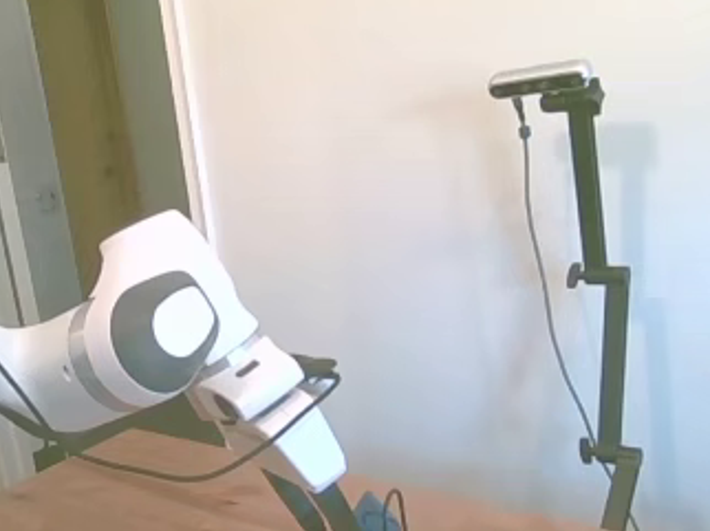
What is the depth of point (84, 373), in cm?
64.4
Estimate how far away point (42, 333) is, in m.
0.689
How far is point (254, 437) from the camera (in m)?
0.758
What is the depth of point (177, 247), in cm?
70.1
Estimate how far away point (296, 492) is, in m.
0.832
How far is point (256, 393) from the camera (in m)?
0.681
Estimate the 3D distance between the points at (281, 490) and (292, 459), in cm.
15.7
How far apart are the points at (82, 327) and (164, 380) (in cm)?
7.4
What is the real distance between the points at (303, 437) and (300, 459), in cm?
1.7
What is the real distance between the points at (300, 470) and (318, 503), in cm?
6.5
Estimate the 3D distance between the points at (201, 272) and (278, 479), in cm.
23.2
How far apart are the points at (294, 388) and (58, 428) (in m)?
0.194
